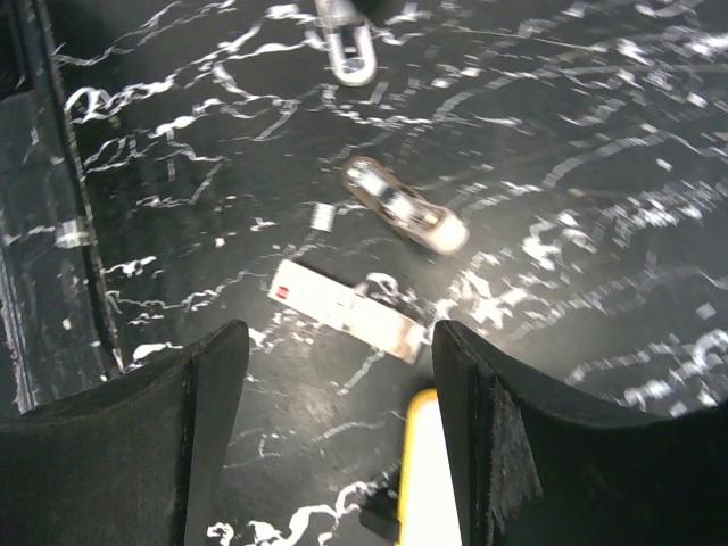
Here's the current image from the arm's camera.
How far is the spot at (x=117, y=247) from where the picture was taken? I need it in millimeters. 339mm
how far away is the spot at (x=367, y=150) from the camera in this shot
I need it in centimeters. 32.2cm
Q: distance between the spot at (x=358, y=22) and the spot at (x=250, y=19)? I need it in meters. 0.084m
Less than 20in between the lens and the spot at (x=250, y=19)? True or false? true
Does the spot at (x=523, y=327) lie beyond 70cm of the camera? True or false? false
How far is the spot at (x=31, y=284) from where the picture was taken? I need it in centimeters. 34.7cm
